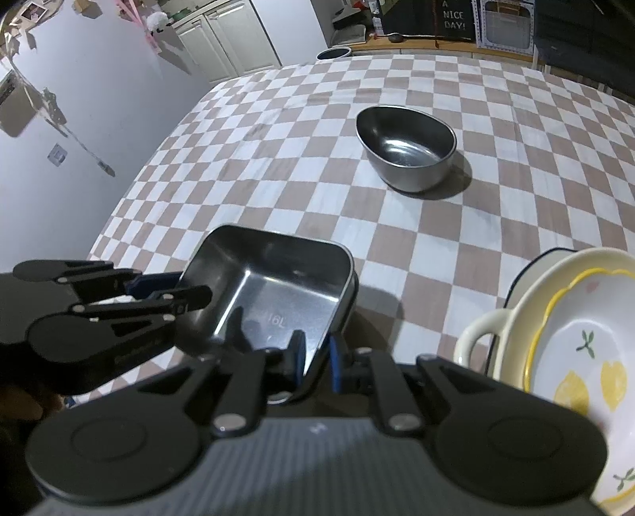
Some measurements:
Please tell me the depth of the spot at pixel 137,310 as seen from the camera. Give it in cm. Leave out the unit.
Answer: 14.6
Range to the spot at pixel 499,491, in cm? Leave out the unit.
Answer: 3.2
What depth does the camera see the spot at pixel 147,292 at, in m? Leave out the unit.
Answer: 0.208
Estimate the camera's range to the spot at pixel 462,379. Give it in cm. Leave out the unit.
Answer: 7.3
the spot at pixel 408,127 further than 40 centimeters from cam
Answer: No.
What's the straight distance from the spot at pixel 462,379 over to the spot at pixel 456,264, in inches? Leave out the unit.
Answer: 7.1
